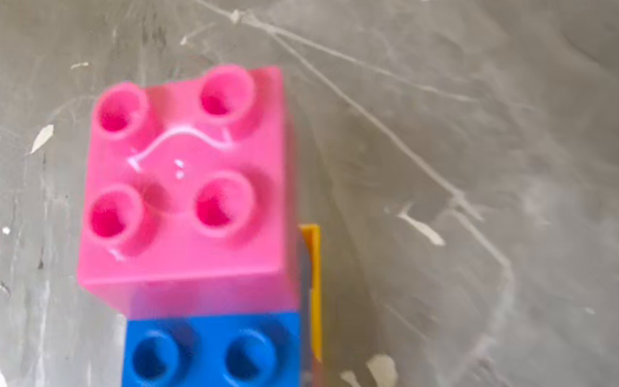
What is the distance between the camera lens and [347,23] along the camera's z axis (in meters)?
0.187

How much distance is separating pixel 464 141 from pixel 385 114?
0.023 m

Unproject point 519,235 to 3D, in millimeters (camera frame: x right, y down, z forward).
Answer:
(52, 12, 153)

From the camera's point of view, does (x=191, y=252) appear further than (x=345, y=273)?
No

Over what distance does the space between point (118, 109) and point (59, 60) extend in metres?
0.129

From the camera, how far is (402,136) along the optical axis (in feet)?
0.552

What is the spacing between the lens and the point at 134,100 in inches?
3.31

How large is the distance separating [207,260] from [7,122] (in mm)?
149

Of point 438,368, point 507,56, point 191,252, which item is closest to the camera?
point 191,252

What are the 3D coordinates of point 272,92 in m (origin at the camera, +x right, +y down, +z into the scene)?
(-0.006, -0.013, 0.084)

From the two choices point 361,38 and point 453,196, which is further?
point 361,38

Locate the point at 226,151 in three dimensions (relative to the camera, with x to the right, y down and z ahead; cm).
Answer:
(-1.2, -0.5, 8.1)

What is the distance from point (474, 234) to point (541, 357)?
0.033m

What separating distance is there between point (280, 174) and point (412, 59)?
110 millimetres

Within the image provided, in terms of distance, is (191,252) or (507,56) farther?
(507,56)

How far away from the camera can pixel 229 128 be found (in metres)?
0.079

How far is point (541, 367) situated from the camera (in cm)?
13.9

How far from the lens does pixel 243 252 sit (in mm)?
75

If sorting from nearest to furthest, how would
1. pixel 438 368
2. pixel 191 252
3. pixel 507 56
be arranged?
pixel 191 252 < pixel 438 368 < pixel 507 56

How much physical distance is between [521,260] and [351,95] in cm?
6.5

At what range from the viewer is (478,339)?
0.142 metres

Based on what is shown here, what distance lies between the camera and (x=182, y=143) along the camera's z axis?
8.2cm

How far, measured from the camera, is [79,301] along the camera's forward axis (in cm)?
15.5
